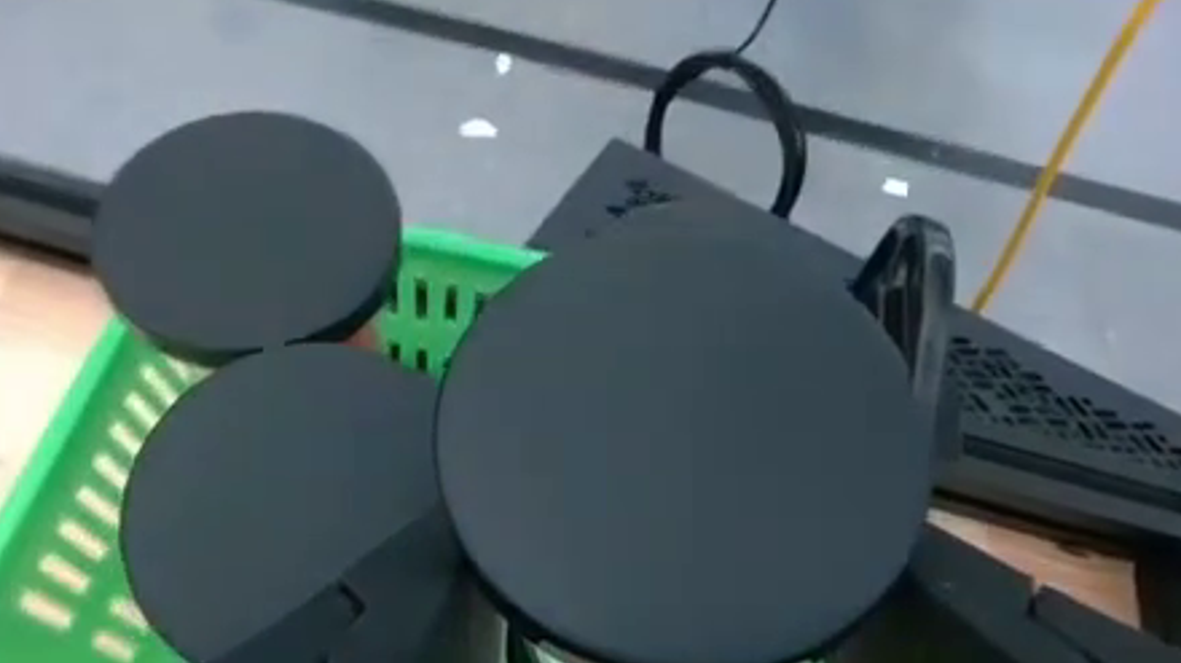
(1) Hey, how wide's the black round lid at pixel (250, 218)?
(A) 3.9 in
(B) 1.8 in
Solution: (B) 1.8 in
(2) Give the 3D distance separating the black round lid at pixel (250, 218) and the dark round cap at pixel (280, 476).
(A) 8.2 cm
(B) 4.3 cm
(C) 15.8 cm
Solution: (B) 4.3 cm
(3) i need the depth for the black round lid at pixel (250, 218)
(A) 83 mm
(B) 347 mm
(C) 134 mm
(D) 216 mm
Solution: (C) 134 mm
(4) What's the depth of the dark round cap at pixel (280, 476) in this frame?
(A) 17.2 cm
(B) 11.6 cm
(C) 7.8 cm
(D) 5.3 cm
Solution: (B) 11.6 cm
